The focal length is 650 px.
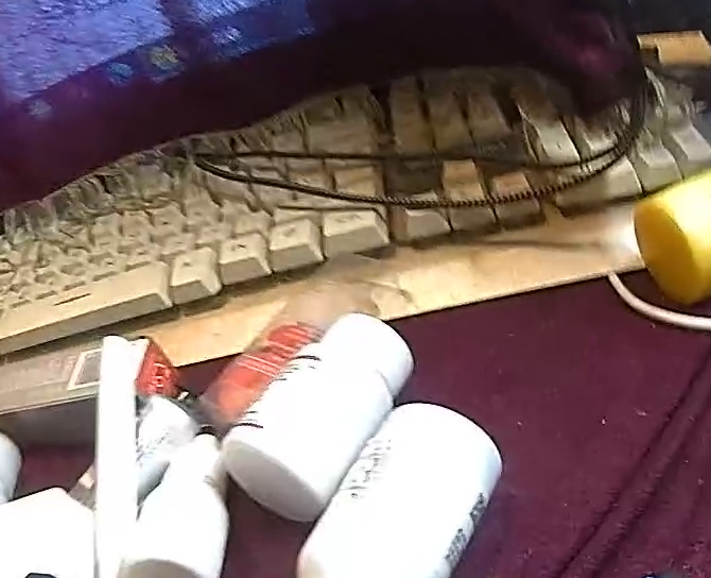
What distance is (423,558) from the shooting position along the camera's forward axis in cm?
13.4

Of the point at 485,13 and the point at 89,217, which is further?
the point at 89,217

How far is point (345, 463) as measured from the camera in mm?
173

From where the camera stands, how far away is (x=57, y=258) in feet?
1.097

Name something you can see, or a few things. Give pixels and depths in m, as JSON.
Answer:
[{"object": "large white bottle", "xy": [394, 551], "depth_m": 0.133}, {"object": "yellow cap", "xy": [701, 233], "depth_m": 0.191}, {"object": "white stick", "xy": [120, 530], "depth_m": 0.172}]

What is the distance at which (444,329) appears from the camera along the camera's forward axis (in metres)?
0.235

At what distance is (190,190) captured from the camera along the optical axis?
328 millimetres

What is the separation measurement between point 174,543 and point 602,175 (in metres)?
0.204

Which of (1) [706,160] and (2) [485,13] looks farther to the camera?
(2) [485,13]

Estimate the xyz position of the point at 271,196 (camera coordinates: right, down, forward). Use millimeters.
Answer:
(-39, -44, 303)

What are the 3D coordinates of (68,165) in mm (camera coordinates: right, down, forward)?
(-161, -74, 343)

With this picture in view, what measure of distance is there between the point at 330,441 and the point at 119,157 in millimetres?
242

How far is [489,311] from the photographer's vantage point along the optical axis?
237mm

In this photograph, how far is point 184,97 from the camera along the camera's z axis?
13.22 inches

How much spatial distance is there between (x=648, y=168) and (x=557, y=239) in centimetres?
4.9

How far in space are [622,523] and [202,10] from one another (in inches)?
11.59

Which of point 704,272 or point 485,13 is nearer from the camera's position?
point 704,272

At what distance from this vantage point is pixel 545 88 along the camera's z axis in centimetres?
29.6
